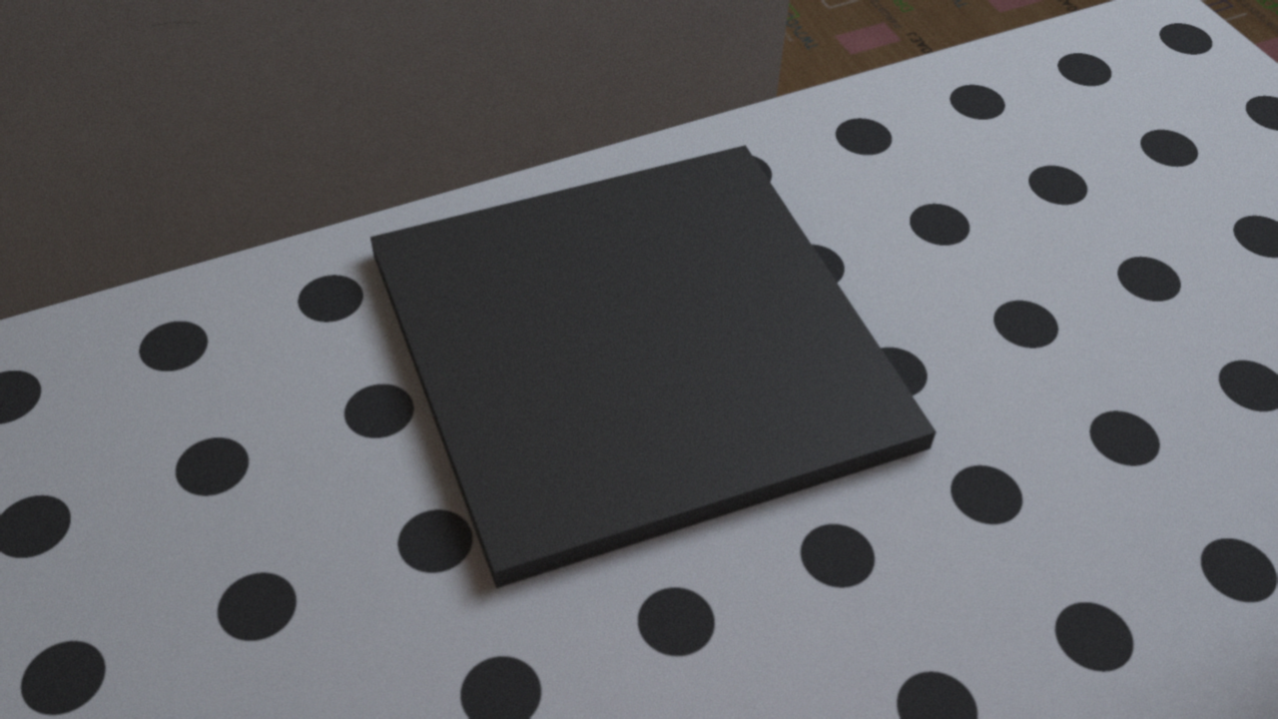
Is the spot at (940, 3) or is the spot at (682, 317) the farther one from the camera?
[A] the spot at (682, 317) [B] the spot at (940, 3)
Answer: B
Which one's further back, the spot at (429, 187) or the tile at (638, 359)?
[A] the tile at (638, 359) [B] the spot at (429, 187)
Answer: B
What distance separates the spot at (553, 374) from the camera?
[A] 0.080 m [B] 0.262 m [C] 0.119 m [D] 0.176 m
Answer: B
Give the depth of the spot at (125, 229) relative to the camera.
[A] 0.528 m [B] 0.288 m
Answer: A
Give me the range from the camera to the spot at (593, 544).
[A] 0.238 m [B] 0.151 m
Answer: A
